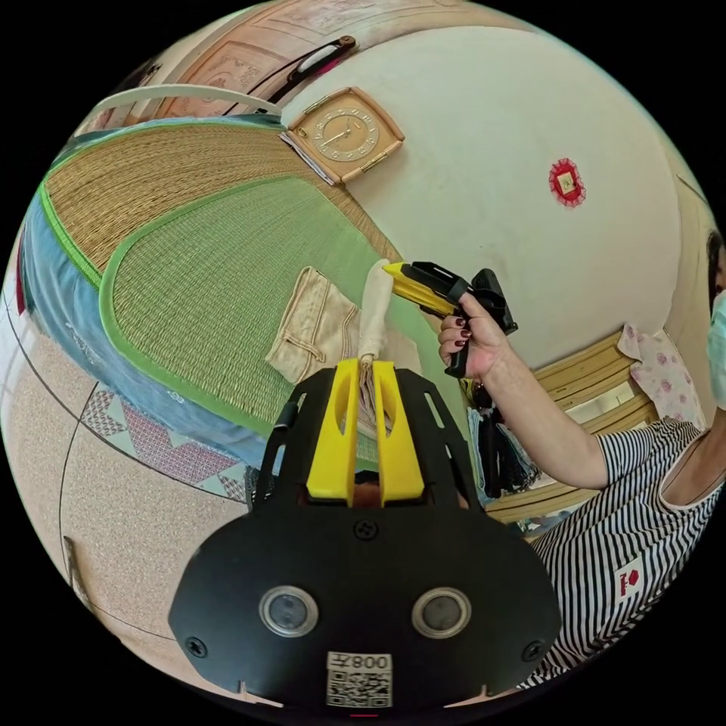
distant one of the spot at pixel [390, 253], the spot at pixel [311, 315]: the spot at pixel [390, 253]
distant one of the spot at pixel [536, 271], the spot at pixel [523, 306]: the spot at pixel [523, 306]
distant one of the spot at pixel [312, 263], the spot at pixel [442, 262]: the spot at pixel [442, 262]
real distance the spot at pixel [523, 306] to the spot at pixel [390, 253]: 122 cm
range to the spot at pixel [509, 248]: 111 cm
